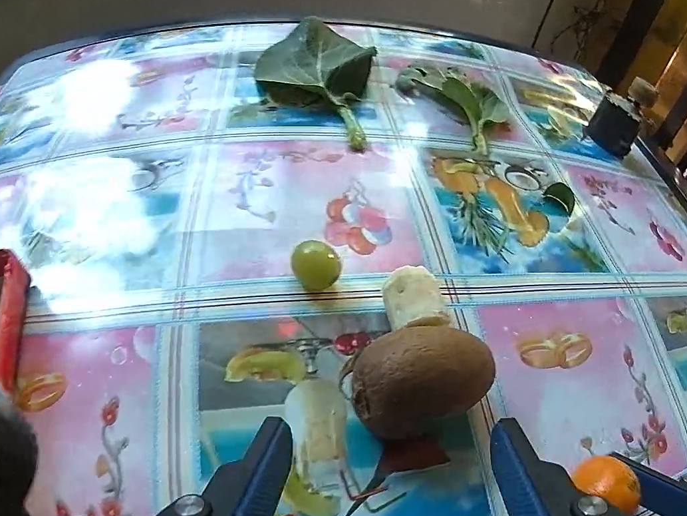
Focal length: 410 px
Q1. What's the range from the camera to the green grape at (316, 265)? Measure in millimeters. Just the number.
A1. 192

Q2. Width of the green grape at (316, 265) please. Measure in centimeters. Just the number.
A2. 2.4

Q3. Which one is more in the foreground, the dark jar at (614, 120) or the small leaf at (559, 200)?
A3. small leaf

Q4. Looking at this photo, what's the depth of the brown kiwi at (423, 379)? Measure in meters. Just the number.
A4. 0.146

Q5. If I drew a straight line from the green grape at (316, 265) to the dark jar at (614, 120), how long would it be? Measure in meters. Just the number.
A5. 0.370

